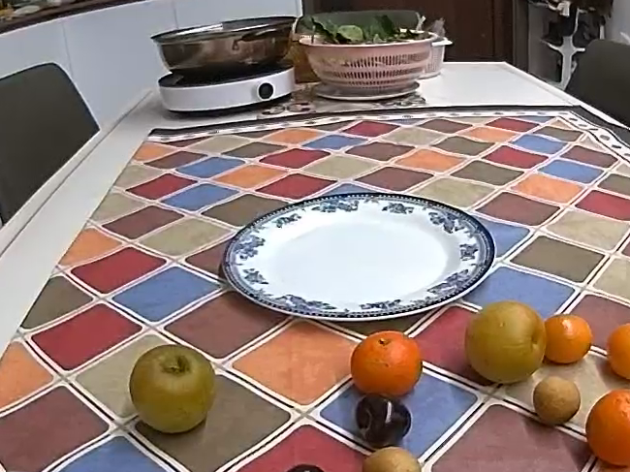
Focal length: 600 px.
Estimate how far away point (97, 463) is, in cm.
31.1
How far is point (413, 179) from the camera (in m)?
0.629
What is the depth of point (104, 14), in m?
1.920
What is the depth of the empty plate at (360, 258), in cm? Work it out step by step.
Actual span ≈ 21.5 cm
Edge pixels: (225, 255), (493, 255)
Span in pixels = 493 − 225 = 268 px
Depth = focal length × actual span ÷ span in pixels = 600 × 21.5 ÷ 268 = 48.1 cm
